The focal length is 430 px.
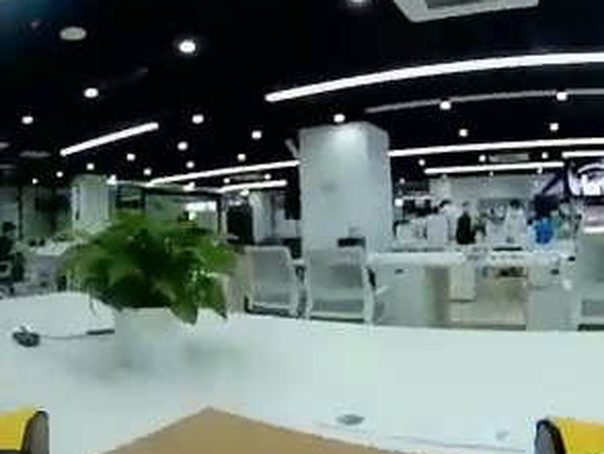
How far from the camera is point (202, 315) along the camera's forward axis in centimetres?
137.7

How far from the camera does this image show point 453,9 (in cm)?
249.5

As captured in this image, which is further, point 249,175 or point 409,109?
point 249,175

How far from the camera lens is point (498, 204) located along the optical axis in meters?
5.672

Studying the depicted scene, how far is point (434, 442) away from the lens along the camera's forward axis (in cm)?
48.6

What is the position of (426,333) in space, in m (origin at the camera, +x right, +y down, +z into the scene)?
(0.318, 0.270, 1.052)

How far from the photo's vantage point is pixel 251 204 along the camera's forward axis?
5975mm

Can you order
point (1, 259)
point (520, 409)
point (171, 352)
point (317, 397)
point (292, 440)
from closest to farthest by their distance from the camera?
point (292, 440) < point (520, 409) < point (317, 397) < point (171, 352) < point (1, 259)

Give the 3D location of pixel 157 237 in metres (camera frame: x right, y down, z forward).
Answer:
(-0.273, 0.020, 0.791)

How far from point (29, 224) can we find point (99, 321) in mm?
5666

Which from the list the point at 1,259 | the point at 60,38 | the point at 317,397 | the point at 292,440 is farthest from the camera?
the point at 1,259

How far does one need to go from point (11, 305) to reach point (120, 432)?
1279mm

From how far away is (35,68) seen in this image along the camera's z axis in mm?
3285

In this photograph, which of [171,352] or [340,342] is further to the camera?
[340,342]

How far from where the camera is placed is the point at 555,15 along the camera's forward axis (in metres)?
2.733

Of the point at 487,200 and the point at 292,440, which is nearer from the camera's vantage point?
the point at 292,440

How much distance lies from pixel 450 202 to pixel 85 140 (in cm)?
520.0

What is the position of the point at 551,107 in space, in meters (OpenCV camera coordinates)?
(3.399, -1.602, 5.036)

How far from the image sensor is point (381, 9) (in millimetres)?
2887

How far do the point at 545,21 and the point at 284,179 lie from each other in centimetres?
403.5

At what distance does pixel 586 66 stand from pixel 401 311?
132.05 inches

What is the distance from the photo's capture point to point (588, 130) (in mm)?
5230

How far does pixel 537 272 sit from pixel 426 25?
2.071 metres
